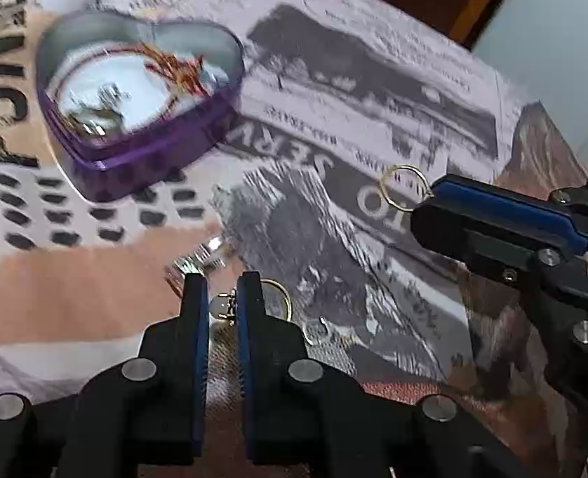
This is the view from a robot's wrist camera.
The distance between the lens and the spot at pixel x=373, y=204 is 19.8 centimeters.
The z-distance from the camera to the spot at pixel x=401, y=304 is 17.6 centimeters.
Relative to the camera, the spot at pixel x=269, y=15 sits at a depth of 25.9 centimeters.
From the lens, the spot at pixel x=151, y=163 is about 16.4 centimeters away.
